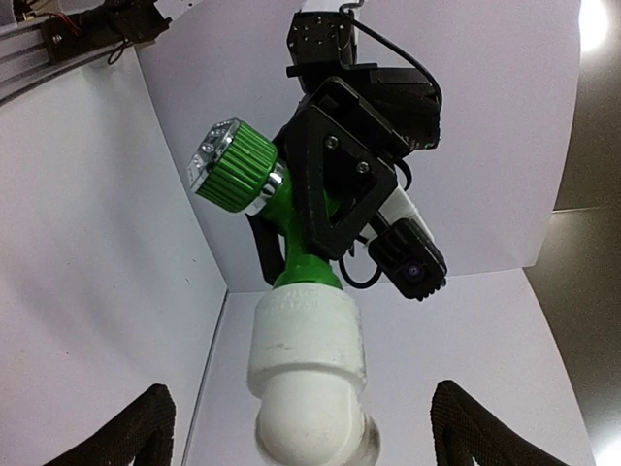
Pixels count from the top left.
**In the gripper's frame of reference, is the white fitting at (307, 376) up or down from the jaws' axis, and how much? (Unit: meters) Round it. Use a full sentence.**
Relative to where the jaws point in the wrist view, the white fitting at (307, 376) is 0.02m up.

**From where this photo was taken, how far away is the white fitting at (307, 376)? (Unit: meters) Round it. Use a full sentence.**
The range from the camera to the white fitting at (307, 376) is 0.08m.

